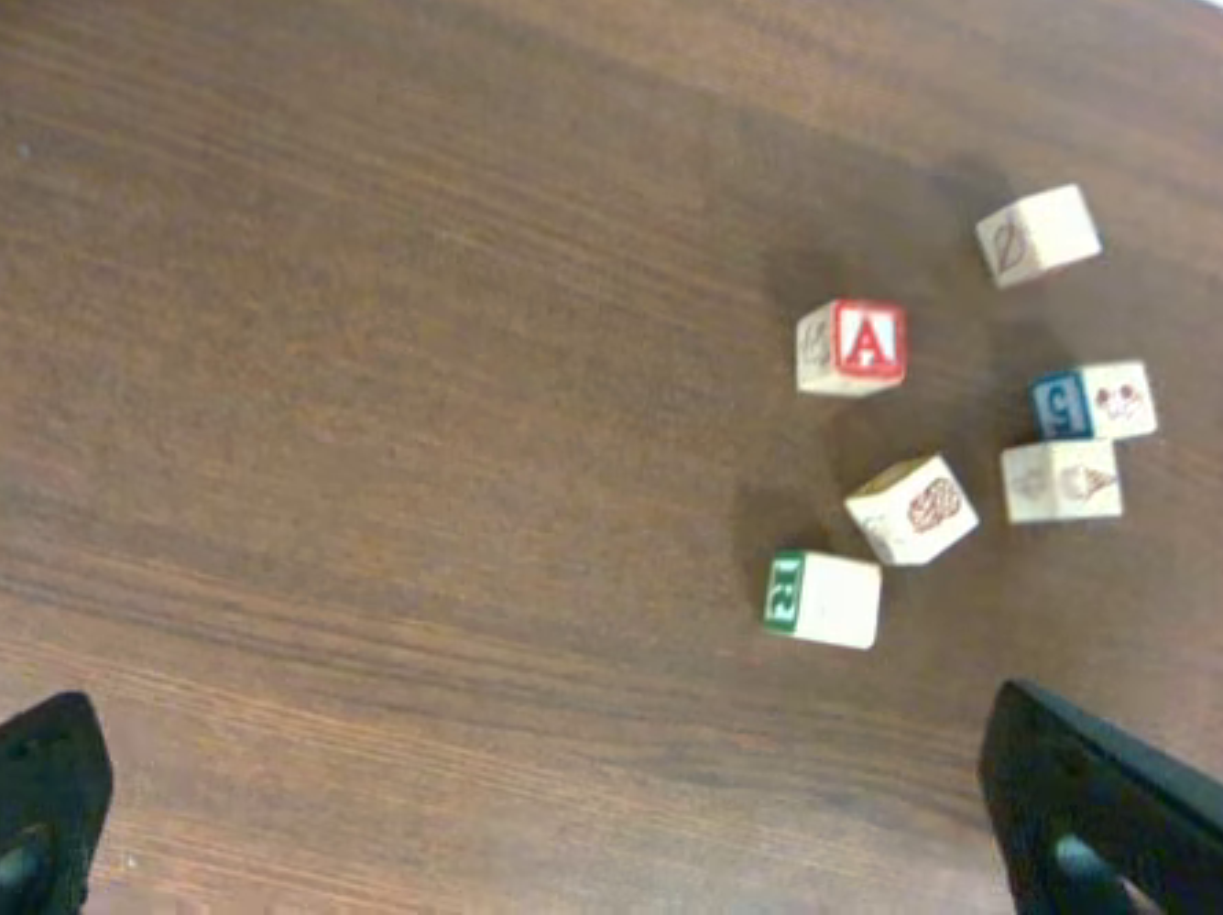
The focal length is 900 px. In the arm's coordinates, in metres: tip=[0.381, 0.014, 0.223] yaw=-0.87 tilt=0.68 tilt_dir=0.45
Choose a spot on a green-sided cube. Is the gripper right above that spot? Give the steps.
Green-sided cube: pixel (820, 594)
Going straight down, the gripper lands at: (421, 643)
Gap right in the picture ≈ 0.140 m
Gap up in the picture ≈ 0.018 m
Picture right, in the arm's axes = (cos(yaw), sin(yaw)) = (cos(-0.87), sin(-0.87)) = (0.645, -0.764)
Picture up, in the arm's axes = (-sin(yaw), cos(yaw)) = (0.764, 0.645)
Move = gap right × picture right + gap up × picture up = 0.140 × (0.645, -0.764) + 0.018 × (0.764, 0.645) = (0.104, -0.095) m
New position = tip + move = (0.381, 0.014) + (0.104, -0.095) = (0.485, -0.081) m
Length of the move = √(0.104² + (-0.095)²) = 0.141 m
Lined up (within 0.02 m)? 0.141 ≥ 0.02, so no
